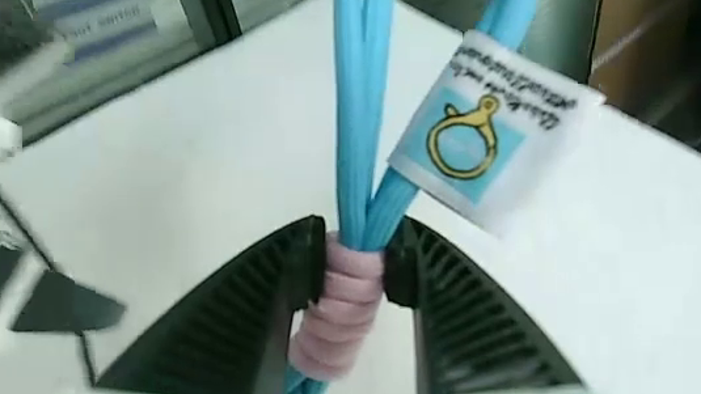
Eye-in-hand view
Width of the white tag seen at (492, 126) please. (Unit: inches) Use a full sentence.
Side to side, the width of the white tag seen at (492, 126) is about 1.1 in.

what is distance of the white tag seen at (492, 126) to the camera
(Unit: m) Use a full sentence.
From the lens, the white tag seen at (492, 126) is about 0.116 m away.

